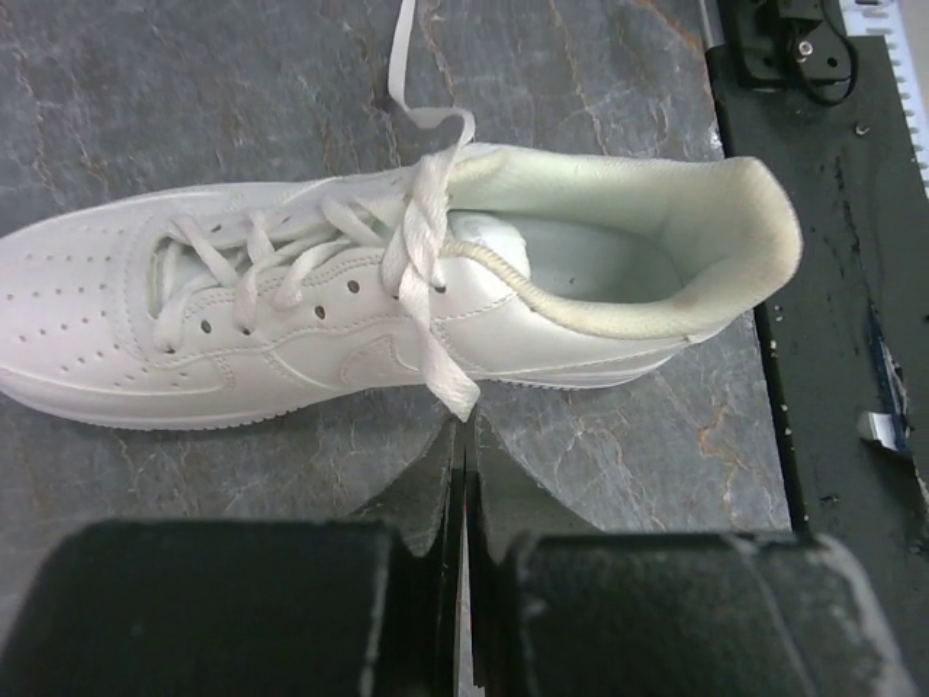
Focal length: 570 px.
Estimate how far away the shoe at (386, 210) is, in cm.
18.9
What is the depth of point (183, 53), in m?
0.270
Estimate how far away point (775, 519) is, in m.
0.272
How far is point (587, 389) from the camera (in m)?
0.268
